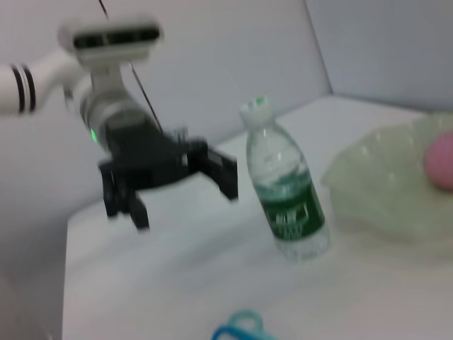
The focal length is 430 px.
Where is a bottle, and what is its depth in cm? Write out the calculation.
Location: (287, 192)
Opposite edges: (254, 99), (308, 259)
Size in pixels = sqrt((308 - 254)^2 + (259 - 99)^2) = 169 px
Real size: about 17.7 cm
Depth = focal length * real size / size in pixels = 430 * 17.7 / 169 = 45.0 cm
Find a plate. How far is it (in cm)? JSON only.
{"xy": [389, 192], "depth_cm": 50.6}
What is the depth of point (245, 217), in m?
0.586
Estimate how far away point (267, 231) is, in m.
0.533
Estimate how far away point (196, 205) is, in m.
0.671
